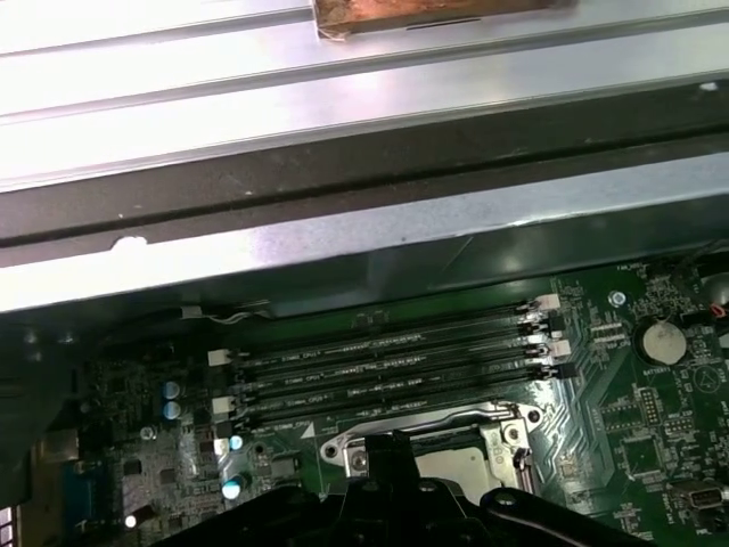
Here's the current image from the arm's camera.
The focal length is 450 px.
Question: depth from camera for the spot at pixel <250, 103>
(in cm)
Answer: 25.7

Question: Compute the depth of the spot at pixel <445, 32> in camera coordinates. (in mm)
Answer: 263

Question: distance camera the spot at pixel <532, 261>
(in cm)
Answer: 18.6

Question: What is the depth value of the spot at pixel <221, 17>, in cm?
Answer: 26.5

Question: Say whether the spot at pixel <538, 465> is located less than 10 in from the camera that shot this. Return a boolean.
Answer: true

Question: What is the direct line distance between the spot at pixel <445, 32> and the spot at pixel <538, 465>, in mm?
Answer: 238

